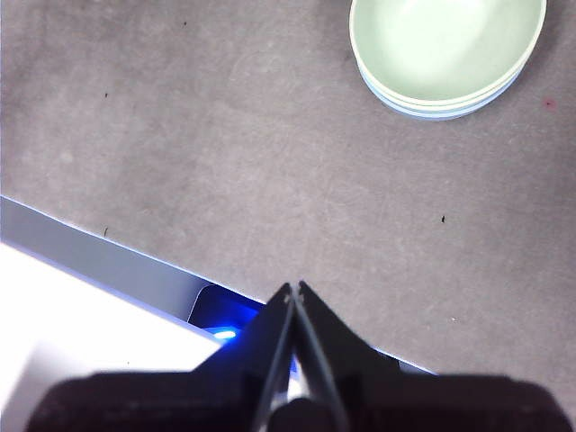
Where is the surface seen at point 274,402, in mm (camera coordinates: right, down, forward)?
(-5, 41, 89)

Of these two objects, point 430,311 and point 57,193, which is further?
point 57,193

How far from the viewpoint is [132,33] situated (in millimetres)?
467

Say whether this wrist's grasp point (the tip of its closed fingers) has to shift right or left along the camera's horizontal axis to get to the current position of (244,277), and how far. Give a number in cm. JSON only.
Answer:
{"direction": "left", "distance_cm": 5.0}

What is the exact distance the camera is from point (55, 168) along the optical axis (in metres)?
0.47

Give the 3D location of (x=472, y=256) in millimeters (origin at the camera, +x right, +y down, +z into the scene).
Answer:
(152, 36, 351)

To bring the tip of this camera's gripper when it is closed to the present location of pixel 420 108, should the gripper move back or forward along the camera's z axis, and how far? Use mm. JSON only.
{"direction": "forward", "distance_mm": 181}

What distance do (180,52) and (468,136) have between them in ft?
1.03

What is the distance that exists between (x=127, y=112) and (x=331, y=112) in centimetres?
23.1

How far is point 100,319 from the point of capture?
0.42 metres

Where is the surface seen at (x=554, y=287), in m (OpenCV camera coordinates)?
(0.212, 0.059, 0.332)

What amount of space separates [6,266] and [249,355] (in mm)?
493

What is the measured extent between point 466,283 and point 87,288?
1.239 ft

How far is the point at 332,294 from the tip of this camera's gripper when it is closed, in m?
0.25

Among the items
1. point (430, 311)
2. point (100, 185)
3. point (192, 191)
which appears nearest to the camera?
point (430, 311)

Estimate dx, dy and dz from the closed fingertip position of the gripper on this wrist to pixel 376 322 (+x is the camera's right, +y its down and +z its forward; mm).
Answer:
(73, 70, 228)

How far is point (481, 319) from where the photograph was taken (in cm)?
34.2

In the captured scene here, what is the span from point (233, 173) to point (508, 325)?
28.5 cm

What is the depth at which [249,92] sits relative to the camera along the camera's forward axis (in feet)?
1.39

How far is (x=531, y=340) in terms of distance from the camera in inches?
13.04

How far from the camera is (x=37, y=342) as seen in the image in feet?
1.44

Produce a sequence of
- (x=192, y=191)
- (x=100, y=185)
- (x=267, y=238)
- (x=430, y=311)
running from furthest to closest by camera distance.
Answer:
(x=100, y=185)
(x=192, y=191)
(x=267, y=238)
(x=430, y=311)

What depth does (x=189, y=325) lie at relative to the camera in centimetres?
41.1

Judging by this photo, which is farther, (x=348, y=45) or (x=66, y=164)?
(x=66, y=164)

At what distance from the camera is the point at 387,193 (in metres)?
0.38

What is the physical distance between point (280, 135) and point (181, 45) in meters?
0.16

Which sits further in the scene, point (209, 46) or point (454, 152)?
point (209, 46)
